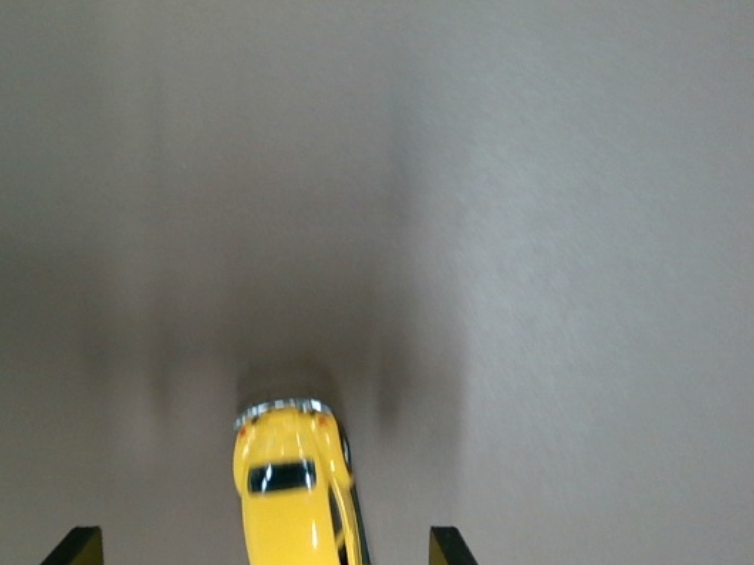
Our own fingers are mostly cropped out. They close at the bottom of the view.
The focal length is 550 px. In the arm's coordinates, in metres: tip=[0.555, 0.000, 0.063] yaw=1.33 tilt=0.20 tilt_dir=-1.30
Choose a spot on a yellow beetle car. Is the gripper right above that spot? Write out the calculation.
Yellow beetle car: pixel (308, 557)
Spot straight below the gripper: (292, 480)
Error right in the picture ≈ 0.006 m
Error up in the picture ≈ -0.028 m
Picture right, in the arm's axes = (cos(yaw), sin(yaw)) = (cos(1.33), sin(1.33)) = (0.238, 0.971)
Picture up, in the arm's axes = (-sin(yaw), cos(yaw)) = (-0.971, 0.238)
Move = error right × picture right + error up × picture up = 0.006 × (0.238, 0.971) + (-0.028) × (-0.971, 0.238) = (0.029, -0.001) m
Goal = tip + move = (0.555, 0.000) + (0.029, -0.001) = (0.584, -0.001) m
Distance to move = √(0.029² + (-0.001)²) = 0.029 m
Lined up (within 0.02 m)? 0.029 ≥ 0.02, so no
